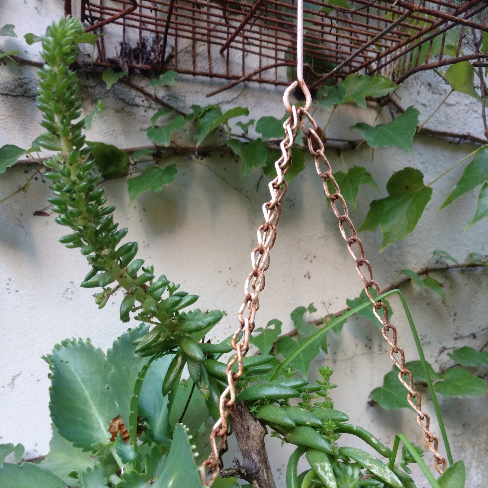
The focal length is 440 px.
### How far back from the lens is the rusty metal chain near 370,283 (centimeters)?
About 34.7 cm.

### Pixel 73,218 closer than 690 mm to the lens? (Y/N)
Y

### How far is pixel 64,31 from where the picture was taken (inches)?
It's about 14.1 in away.

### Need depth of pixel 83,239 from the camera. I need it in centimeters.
About 35.8 cm.

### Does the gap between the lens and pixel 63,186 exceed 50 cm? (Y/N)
N

